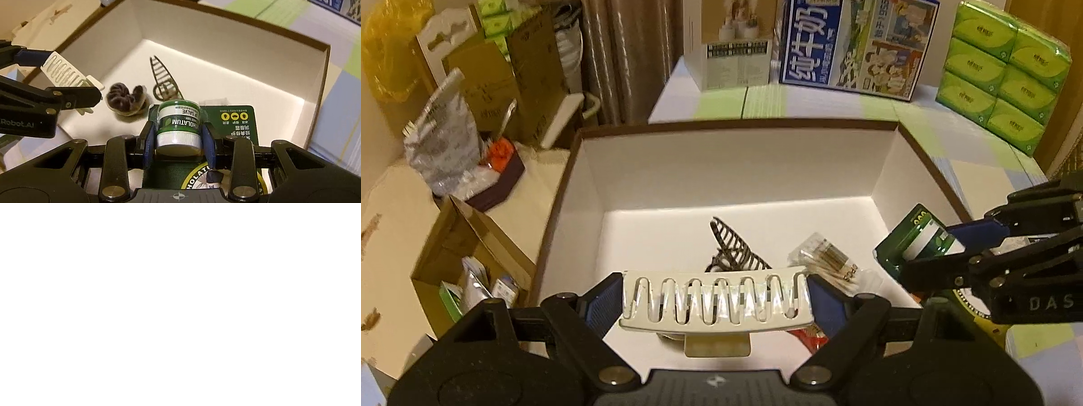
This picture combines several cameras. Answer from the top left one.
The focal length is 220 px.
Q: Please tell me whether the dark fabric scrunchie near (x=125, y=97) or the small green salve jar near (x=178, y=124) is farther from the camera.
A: the dark fabric scrunchie
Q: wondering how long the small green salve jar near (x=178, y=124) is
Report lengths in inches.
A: 1.4in
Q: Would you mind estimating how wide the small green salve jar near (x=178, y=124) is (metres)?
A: 0.026m
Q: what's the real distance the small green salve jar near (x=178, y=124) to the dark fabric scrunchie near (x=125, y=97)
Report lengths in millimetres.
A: 210mm
